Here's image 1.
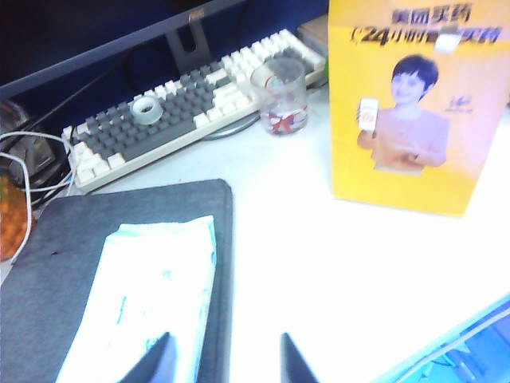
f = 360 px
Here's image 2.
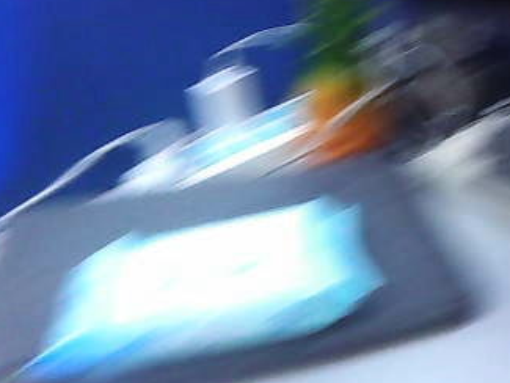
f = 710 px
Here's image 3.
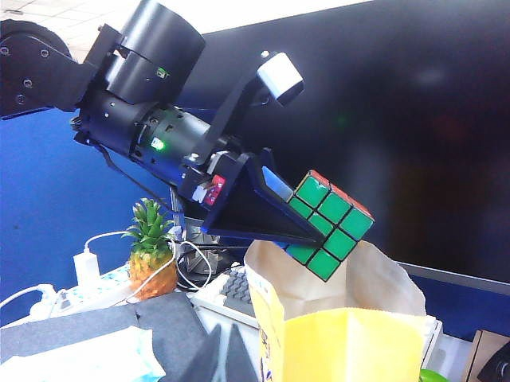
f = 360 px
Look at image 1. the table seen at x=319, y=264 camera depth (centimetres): 41
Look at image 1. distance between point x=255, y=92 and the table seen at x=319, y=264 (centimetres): 27
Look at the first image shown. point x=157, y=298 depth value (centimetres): 34
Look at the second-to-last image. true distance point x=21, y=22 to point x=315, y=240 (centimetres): 41
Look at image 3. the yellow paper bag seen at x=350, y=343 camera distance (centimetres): 24
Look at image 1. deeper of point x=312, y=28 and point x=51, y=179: point x=312, y=28
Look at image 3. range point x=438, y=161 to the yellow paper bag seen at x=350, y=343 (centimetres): 30
